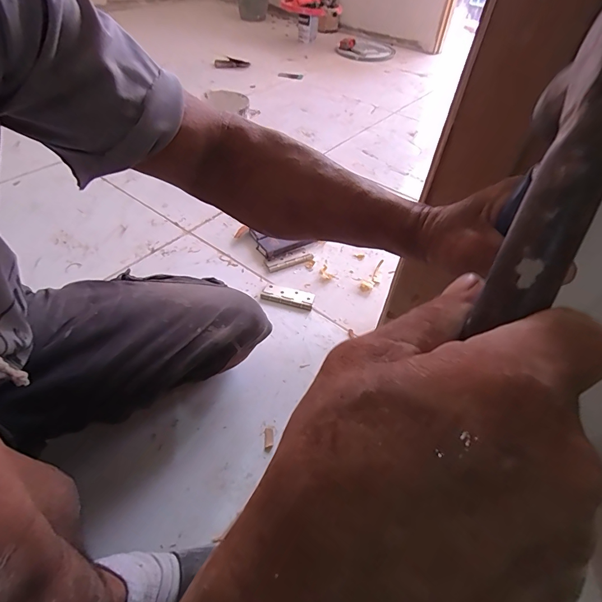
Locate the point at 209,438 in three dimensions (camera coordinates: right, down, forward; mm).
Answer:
(-134, 202, 537)

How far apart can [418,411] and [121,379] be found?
0.42 m

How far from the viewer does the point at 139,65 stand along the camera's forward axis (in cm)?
25.3

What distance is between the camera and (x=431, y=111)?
1.51 metres

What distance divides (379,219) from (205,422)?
41.4cm

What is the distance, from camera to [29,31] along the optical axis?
0.20 metres

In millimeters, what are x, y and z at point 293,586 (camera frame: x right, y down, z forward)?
(-2, 65, 83)

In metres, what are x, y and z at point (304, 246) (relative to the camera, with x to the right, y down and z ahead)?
(0.008, -0.126, 0.846)

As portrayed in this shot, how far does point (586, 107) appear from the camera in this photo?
10.8 centimetres

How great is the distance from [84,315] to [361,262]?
562mm

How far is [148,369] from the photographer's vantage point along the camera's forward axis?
1.479 feet

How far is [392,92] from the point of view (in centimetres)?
166.9

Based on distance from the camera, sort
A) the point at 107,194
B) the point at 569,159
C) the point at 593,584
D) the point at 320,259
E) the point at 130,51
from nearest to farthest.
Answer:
1. the point at 569,159
2. the point at 130,51
3. the point at 593,584
4. the point at 320,259
5. the point at 107,194

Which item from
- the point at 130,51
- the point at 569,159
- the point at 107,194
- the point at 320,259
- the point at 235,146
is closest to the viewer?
the point at 569,159

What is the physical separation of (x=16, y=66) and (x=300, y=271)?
608 mm

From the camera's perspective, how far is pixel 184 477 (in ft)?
1.64

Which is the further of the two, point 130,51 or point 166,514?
point 166,514

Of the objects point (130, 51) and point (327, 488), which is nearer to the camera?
point (327, 488)

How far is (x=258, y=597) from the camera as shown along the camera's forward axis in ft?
0.28

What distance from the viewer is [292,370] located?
623 millimetres

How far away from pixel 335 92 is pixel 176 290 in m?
1.52

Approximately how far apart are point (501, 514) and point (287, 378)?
0.54 meters
